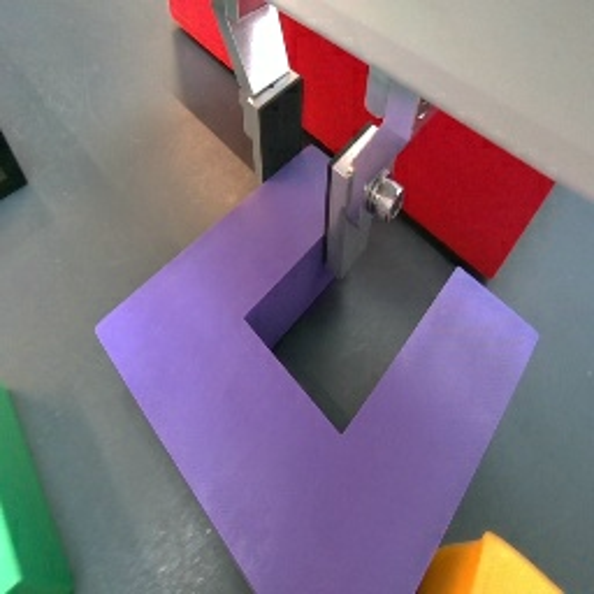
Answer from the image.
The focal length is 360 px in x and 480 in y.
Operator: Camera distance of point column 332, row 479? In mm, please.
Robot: about 100 millimeters
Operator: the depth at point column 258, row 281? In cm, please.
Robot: about 12.9 centimeters
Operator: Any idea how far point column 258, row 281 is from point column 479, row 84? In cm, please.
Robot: about 8.4 centimeters
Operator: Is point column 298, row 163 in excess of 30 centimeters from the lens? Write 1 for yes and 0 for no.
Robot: 0
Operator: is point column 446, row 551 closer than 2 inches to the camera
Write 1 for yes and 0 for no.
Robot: 0
